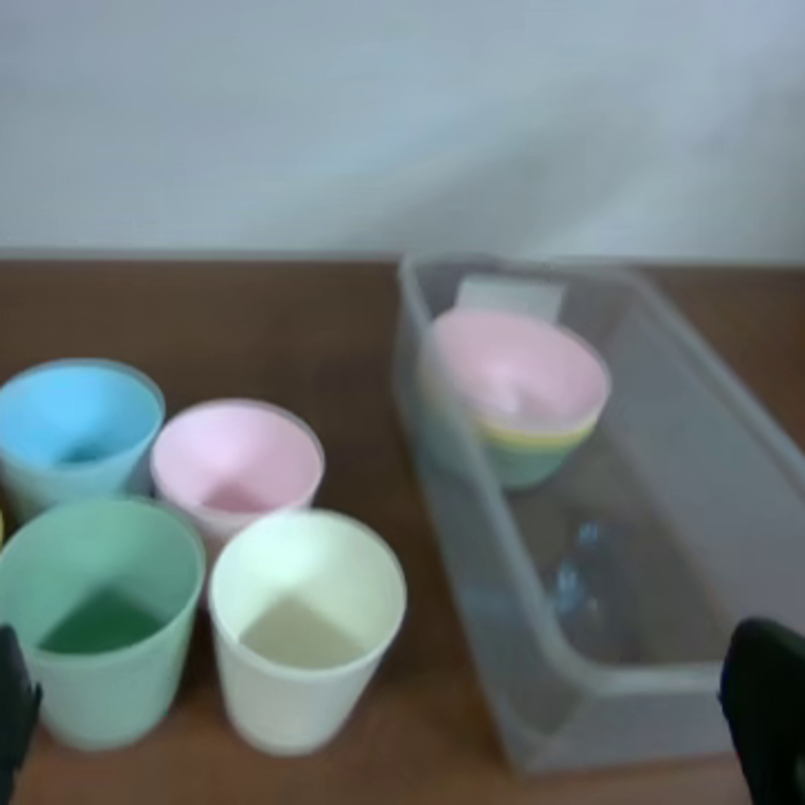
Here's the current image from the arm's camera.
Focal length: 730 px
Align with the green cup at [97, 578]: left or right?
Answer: The answer is left.
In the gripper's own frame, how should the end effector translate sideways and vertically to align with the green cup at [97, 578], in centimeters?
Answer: You'd move 12.7 cm to the left and 13.7 cm down.
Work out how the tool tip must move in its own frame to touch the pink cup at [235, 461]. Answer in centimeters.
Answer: Using the gripper's own axes, the move from the fingertips to the pink cup at [235, 461] is 7.6 cm to the left, 11.5 cm down and 24.6 cm forward.
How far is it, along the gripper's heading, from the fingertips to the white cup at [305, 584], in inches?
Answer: Something like 7.5 in.
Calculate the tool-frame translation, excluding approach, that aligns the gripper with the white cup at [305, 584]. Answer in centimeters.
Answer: In the tool frame, pointing the fingers straight at the white cup at [305, 584] calls for a shift of 3.7 cm to the left and 14.7 cm down.
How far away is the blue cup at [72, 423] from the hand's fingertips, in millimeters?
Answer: About 317 mm from the blue cup at [72, 423].
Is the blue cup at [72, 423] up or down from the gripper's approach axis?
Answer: To aim directly at the blue cup at [72, 423], the end effector must shift, in its own frame, down.
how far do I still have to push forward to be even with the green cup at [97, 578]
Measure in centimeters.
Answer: Still 18.1 cm.
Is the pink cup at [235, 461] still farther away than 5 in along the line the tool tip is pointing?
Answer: yes
